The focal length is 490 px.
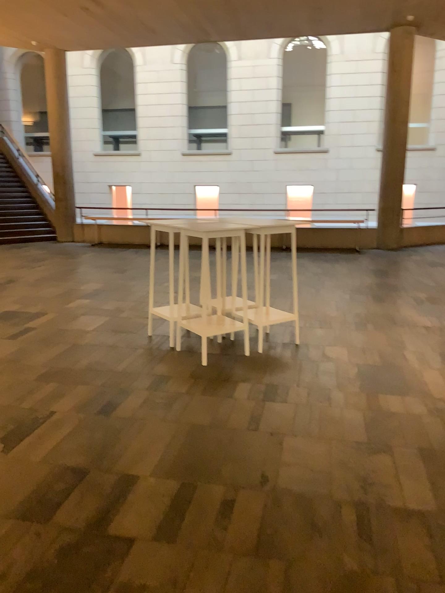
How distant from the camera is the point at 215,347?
15.4 ft

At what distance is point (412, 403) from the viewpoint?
354 cm

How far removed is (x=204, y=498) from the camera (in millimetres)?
2439

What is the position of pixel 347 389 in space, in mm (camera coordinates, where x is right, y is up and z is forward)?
(962, -757, 3756)

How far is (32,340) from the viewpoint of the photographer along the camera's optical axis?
4.79 meters

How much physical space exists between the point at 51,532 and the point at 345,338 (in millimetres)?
3401

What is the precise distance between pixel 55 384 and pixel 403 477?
8.35ft

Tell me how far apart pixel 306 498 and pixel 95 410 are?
5.23 feet

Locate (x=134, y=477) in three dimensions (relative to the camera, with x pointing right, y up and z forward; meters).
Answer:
(-0.46, -0.99, 2.61)

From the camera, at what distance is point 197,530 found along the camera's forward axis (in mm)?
2215

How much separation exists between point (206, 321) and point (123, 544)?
8.03ft

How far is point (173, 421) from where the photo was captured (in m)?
3.22

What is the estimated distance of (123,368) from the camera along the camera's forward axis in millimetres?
4121

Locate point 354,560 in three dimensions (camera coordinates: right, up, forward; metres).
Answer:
(0.55, -1.12, 2.05)

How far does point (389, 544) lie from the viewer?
2.14 meters

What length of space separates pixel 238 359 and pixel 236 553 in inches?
93.3

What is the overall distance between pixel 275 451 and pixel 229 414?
540mm

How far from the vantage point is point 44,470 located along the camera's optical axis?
2668mm
